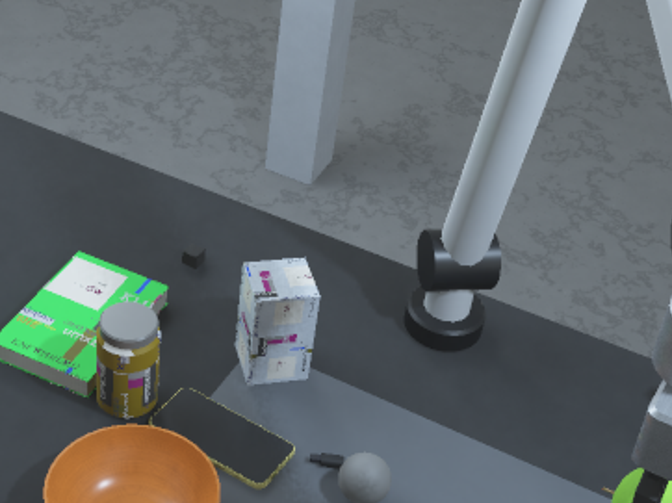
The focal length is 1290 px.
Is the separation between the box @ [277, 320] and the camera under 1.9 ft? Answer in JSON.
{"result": false}
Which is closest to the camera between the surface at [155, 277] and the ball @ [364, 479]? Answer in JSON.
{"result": "ball @ [364, 479]"}
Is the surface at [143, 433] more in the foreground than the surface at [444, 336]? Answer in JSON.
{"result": true}
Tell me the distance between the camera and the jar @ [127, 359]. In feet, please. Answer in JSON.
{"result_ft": 4.5}
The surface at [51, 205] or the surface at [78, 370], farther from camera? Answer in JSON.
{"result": "surface at [51, 205]"}
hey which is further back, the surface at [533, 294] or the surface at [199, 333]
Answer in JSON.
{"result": "surface at [533, 294]"}
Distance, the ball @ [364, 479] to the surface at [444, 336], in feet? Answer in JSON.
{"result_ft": 0.9}
